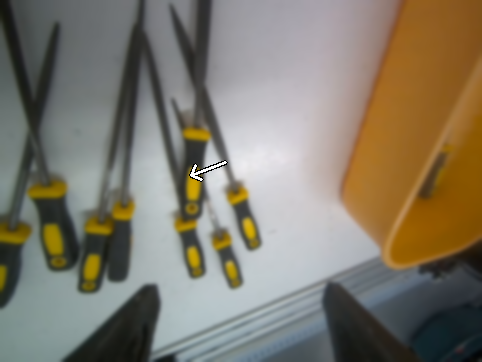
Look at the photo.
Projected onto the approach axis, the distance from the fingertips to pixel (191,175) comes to 55 mm.
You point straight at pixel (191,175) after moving 33 mm left and 30 mm up.
